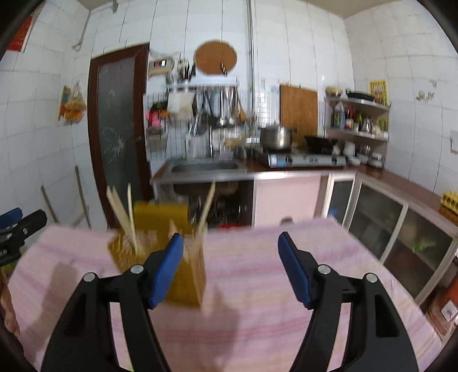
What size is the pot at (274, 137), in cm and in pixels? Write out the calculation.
Physical span ≈ 24.1 cm
Edges: (259, 136), (292, 138)
Span in pixels = √((292 - 259)² + (138 - 136)²) = 33 px
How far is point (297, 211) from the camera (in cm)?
128.7
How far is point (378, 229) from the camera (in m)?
0.99
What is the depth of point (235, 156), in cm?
151.0
